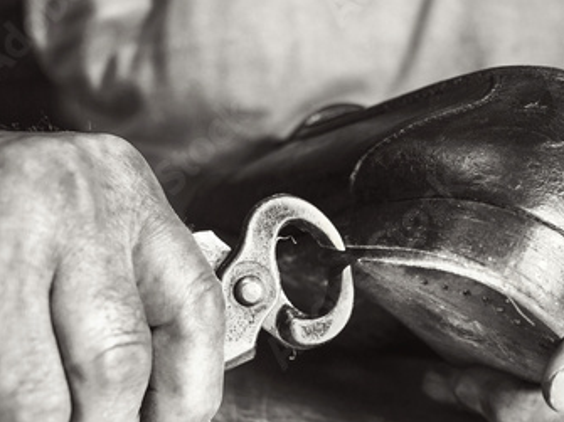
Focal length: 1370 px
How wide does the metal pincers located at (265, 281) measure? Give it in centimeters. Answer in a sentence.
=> To fit around the metal pincers located at (265, 281), the fingers should spread 4.4 centimetres.
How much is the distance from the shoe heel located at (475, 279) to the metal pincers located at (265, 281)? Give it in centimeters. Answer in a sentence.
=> Measured point to point, the shoe heel located at (475, 279) and the metal pincers located at (265, 281) are 6.7 centimetres apart.
